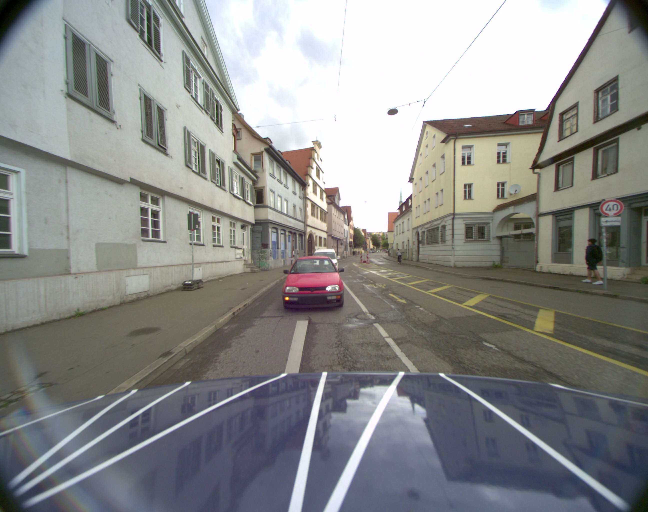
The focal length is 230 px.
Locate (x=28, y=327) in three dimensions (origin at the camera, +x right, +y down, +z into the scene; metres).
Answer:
(-5.64, 1.31, 4.33)

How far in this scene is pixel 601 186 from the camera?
1066 centimetres

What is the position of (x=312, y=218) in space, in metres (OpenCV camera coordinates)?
(-1.70, -5.16, 29.45)

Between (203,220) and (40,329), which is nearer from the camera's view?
(40,329)

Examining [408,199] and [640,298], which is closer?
[640,298]

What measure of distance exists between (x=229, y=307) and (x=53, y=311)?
3443mm

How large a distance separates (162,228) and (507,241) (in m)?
23.1

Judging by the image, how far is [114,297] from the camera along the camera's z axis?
20.0 feet

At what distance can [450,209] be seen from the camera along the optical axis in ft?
63.1

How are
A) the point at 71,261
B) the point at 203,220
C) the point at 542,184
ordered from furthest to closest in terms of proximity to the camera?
the point at 542,184, the point at 203,220, the point at 71,261

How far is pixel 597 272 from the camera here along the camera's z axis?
364 inches

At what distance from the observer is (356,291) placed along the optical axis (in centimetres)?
895

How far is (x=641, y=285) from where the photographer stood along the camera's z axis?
893cm

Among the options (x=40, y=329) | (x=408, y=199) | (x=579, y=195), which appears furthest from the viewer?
(x=408, y=199)

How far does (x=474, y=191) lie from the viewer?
18.6m

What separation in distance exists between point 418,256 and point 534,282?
1926 centimetres

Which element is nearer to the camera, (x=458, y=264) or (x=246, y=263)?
(x=246, y=263)

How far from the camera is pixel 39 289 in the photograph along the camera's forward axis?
4519 mm

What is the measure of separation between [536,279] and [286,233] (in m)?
17.7

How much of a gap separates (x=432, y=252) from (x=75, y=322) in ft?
82.3

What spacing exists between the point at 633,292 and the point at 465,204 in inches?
484

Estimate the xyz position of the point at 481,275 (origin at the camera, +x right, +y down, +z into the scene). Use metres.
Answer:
(9.69, 1.02, 14.13)

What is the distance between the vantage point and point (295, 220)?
24021mm
